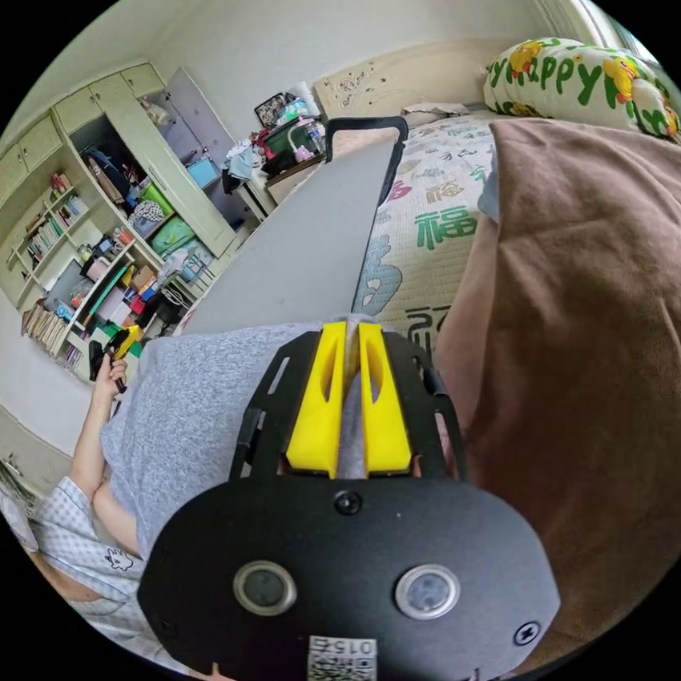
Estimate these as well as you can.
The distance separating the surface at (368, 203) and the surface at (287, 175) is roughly 146.2 centimeters.
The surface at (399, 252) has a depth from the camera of 28.5 centimeters.
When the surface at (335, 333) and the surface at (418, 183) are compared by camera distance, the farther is the surface at (418, 183).
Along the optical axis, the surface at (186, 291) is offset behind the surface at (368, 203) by 142.2 centimeters.
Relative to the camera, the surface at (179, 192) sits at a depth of 158.4 centimeters.
